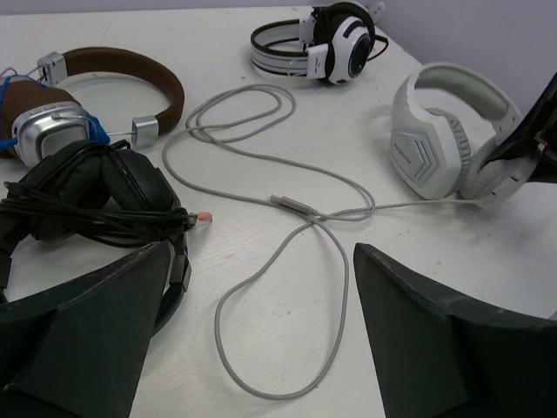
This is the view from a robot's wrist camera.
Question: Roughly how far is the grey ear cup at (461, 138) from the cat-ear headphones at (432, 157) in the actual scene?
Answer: 39 mm.

